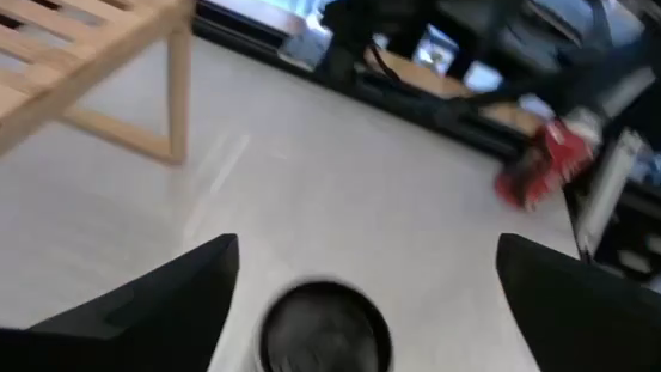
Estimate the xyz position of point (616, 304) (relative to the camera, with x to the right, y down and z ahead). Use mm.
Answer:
(49, 20, 67)

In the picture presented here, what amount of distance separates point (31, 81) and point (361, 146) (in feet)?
1.154

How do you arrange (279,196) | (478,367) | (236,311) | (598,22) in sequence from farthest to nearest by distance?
(598,22) → (279,196) → (478,367) → (236,311)

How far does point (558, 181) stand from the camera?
0.437 metres

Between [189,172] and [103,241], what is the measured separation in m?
0.100

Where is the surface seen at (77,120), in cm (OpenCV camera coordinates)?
(-25.0, -6.5, 37.6)

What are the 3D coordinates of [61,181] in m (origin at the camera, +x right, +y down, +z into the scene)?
(-0.234, -0.004, 0.332)

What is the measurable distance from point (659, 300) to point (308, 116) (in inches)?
17.43

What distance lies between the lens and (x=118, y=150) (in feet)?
1.218

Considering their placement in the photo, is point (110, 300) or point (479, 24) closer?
point (110, 300)

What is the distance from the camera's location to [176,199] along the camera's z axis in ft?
1.163

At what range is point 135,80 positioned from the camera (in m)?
0.439

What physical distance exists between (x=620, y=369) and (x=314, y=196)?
346mm

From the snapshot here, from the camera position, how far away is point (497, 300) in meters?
0.385

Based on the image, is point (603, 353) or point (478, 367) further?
point (478, 367)

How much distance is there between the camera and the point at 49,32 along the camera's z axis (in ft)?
0.687

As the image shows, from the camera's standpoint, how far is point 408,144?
512mm

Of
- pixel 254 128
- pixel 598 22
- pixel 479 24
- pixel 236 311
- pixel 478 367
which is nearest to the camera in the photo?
pixel 236 311

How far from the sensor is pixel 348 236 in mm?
385

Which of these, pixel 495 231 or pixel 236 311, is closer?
pixel 236 311

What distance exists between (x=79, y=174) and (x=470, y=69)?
65.2cm

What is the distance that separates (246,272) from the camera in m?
0.329

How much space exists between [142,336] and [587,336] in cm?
8.0
